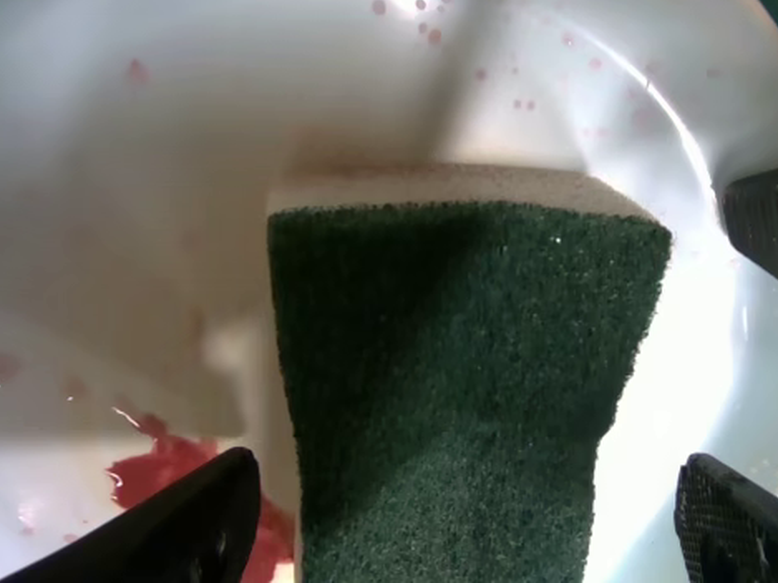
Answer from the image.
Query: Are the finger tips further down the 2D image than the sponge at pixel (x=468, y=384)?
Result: Yes.
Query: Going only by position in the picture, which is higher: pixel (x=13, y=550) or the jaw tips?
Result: The jaw tips.
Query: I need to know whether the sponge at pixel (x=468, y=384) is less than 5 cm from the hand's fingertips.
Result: Yes.
